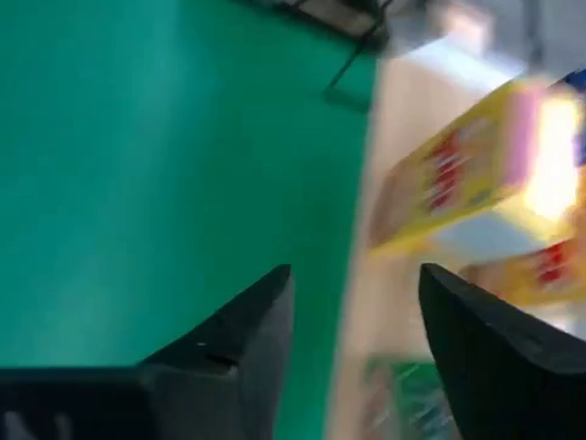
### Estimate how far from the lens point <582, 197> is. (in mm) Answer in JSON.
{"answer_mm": 201}

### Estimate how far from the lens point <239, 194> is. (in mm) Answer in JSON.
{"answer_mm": 407}

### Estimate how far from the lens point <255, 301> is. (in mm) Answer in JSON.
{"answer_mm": 83}

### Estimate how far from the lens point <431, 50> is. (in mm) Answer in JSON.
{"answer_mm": 339}

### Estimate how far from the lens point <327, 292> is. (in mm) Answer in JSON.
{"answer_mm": 407}

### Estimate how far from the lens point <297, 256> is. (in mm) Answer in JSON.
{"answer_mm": 408}

